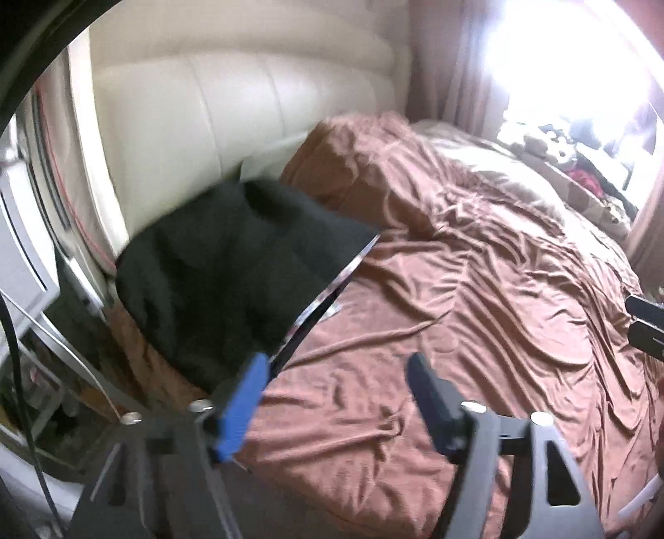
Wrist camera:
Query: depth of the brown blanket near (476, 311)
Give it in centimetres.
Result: 37.6 centimetres
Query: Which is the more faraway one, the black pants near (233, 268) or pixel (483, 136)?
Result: pixel (483, 136)
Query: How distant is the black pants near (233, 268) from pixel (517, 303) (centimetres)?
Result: 50.0 centimetres
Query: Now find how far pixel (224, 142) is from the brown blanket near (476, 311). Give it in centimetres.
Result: 61.0 centimetres
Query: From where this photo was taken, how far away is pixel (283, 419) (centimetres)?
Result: 23.8 centimetres
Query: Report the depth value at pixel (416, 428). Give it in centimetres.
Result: 24.2 centimetres
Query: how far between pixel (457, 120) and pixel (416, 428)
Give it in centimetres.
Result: 157.7 centimetres
